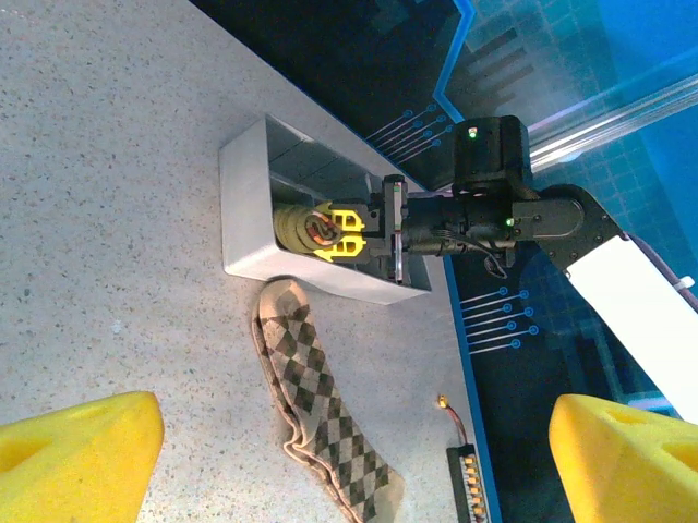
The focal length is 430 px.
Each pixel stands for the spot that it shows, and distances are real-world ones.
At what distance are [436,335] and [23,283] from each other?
2.052 feet

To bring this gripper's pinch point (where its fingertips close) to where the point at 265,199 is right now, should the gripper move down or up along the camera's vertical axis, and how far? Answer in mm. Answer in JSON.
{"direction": "up", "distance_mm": 93}

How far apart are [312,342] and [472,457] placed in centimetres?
38.1

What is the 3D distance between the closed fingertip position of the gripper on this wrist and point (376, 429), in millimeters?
487

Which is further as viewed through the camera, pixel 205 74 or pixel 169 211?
pixel 205 74

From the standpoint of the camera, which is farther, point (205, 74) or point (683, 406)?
point (205, 74)

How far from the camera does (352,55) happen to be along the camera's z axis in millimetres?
649

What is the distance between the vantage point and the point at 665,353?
1.068 feet

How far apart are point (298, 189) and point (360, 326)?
0.674 ft

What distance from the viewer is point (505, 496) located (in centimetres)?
76.6

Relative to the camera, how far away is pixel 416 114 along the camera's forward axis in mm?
777

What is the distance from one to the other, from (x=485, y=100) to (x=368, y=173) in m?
0.335

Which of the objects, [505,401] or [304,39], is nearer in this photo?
[304,39]

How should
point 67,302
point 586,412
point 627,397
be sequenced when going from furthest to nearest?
point 627,397 → point 67,302 → point 586,412

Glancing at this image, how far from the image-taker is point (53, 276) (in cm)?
30.5

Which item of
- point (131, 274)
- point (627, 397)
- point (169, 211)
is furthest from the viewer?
point (627, 397)

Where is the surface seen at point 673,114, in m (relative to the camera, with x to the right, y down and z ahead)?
(0.596, -0.268, 0.771)

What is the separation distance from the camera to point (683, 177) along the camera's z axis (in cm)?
73.3

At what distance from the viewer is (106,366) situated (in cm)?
31.3

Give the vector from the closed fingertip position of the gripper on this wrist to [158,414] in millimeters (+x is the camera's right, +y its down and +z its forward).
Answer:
(-44, 0, 1)

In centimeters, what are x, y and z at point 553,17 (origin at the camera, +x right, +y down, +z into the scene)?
(30.1, -35.8, 61.8)

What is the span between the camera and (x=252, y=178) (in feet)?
1.397

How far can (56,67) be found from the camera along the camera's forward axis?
1.169 feet

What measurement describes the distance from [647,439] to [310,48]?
67.0cm

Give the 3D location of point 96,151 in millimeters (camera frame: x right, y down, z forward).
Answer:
(-217, -94, 361)

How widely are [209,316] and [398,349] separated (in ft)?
1.096

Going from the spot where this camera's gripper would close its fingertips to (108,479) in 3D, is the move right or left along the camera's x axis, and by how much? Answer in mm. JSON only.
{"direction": "left", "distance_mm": 44}
